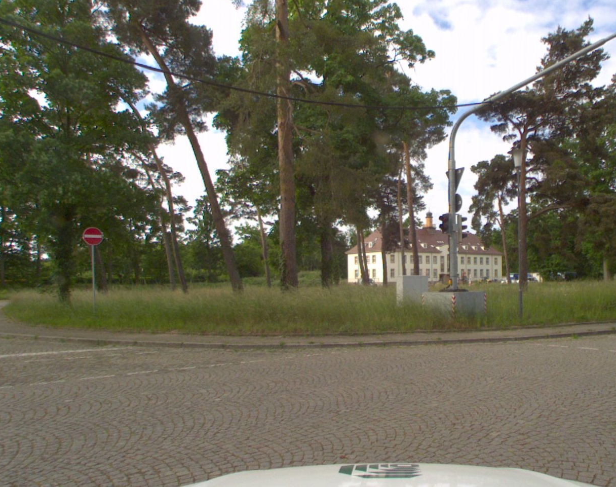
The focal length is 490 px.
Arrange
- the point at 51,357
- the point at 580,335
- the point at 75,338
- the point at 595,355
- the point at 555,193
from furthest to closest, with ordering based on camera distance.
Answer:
1. the point at 555,193
2. the point at 75,338
3. the point at 580,335
4. the point at 51,357
5. the point at 595,355

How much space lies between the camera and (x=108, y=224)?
78.2 feet

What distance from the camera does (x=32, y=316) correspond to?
20.0 metres

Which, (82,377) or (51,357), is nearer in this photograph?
(82,377)

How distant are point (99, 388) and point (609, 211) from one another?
2350cm

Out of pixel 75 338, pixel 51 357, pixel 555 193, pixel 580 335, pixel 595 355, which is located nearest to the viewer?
pixel 595 355

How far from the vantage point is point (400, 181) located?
54.1 metres

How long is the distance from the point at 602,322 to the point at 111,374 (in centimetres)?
1407

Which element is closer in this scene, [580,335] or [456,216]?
[580,335]

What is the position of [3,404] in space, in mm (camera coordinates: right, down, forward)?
(-3821, 2062, 6760)

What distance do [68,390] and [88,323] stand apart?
9.96 metres

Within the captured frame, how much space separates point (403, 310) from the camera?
1451 cm

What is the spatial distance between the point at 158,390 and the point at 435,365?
458 cm

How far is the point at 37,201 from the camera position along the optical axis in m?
20.9

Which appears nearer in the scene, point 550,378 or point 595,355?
point 550,378

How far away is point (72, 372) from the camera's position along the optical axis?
9.45 m

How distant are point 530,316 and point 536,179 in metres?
12.5

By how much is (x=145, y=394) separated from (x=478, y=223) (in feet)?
246

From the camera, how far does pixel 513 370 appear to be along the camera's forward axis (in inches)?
302

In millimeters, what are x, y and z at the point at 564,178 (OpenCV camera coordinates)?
(13117, -3262, 23670)

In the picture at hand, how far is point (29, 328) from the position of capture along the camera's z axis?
18.6 metres

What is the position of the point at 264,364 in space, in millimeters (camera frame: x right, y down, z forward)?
(-759, 2311, 9488)

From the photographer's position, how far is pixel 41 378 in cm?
888
